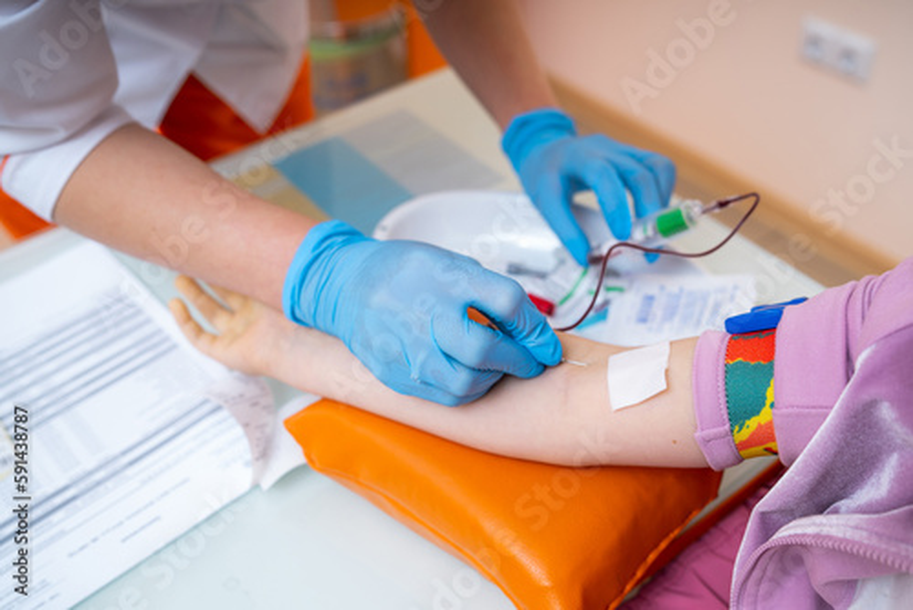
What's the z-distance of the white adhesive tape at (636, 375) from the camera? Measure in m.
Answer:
The distance from the camera to the white adhesive tape at (636, 375) is 0.672 m.
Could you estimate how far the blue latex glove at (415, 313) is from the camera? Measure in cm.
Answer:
The distance between the lens and the blue latex glove at (415, 313) is 68.9 cm.
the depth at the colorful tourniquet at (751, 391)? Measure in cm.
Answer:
The camera sees the colorful tourniquet at (751, 391) at a depth of 62.5 cm.
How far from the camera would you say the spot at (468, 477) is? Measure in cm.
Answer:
The spot at (468, 477) appears at a camera distance of 68.3 cm.
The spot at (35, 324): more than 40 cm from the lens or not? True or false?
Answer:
True
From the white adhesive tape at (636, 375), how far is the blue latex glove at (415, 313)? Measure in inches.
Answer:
The segment joining the white adhesive tape at (636, 375) and the blue latex glove at (415, 313) has a length of 5.7 in.
